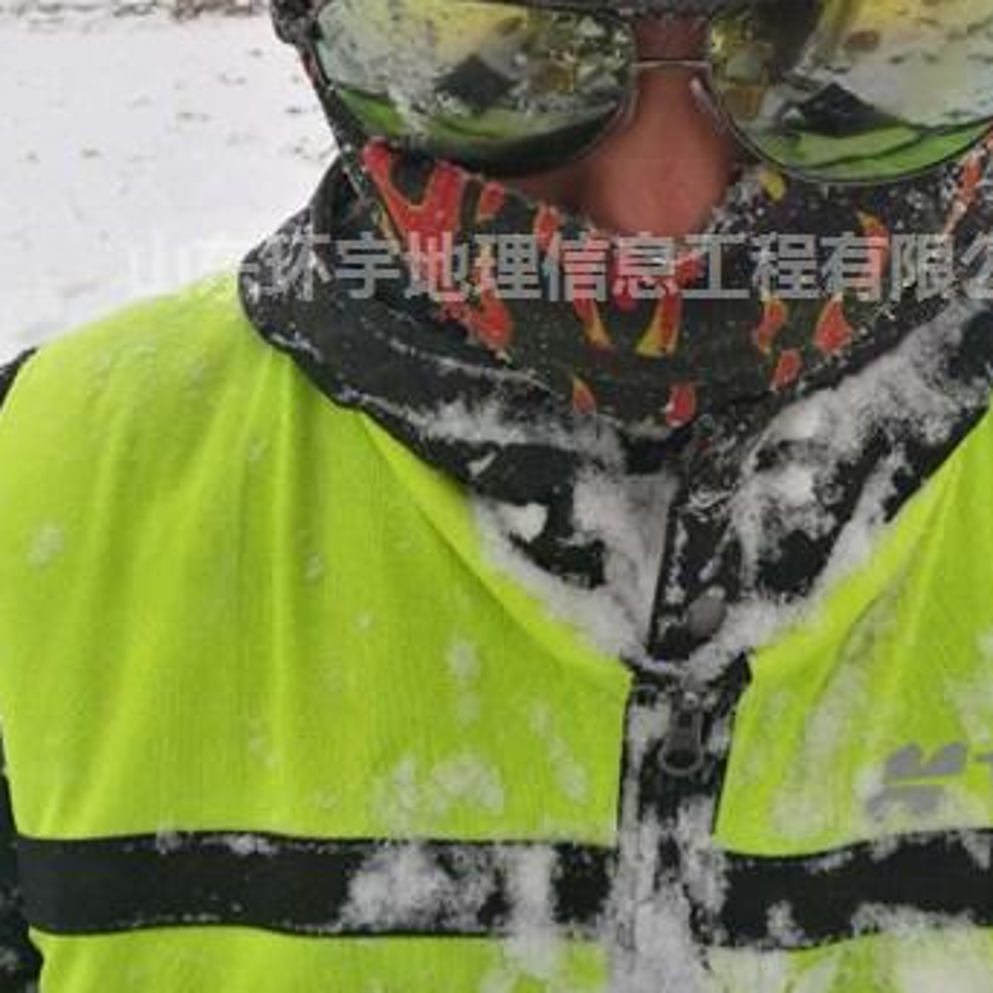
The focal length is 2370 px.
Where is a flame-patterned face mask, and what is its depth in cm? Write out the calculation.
Pixel: (675, 288)
Edges: (409, 276), (942, 282)
Span in the image = sqrt((942 - 409)^2 + (282 - 276)^2) = 533 px
Actual span: about 10.8 cm
Depth = focal length * actual span / span in the image = 2370 * 10.8 / 533 = 48.0 cm
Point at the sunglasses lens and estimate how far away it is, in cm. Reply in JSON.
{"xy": [872, 73], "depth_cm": 47.1}
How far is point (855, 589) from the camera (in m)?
0.502
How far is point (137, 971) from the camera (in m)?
0.504
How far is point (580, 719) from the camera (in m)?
0.501
